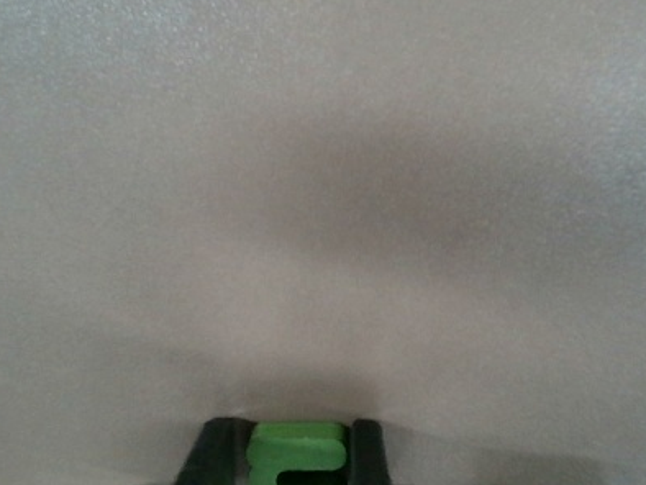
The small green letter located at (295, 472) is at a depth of 157 mm.
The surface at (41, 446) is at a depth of 162 mm.
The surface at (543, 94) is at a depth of 135 mm.
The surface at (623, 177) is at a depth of 138 mm.
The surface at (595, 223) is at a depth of 141 mm.
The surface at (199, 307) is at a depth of 151 mm.
